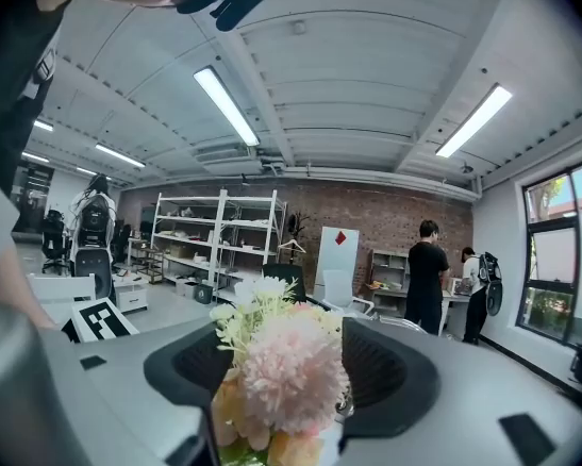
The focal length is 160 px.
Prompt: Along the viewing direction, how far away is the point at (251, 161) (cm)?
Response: Around 271.8 cm.

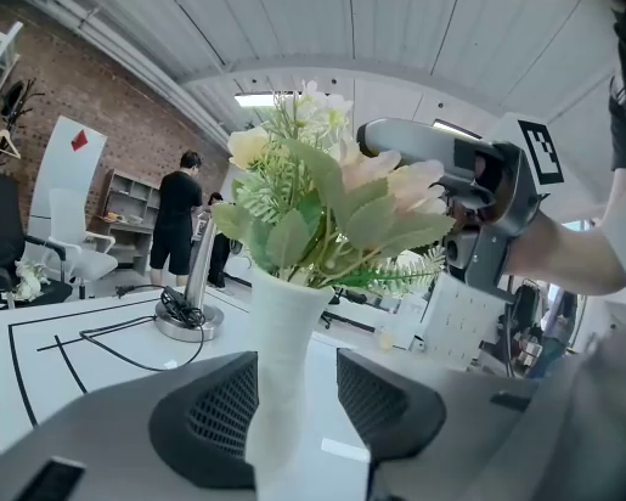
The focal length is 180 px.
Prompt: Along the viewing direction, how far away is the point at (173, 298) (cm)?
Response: Around 28.6 cm.

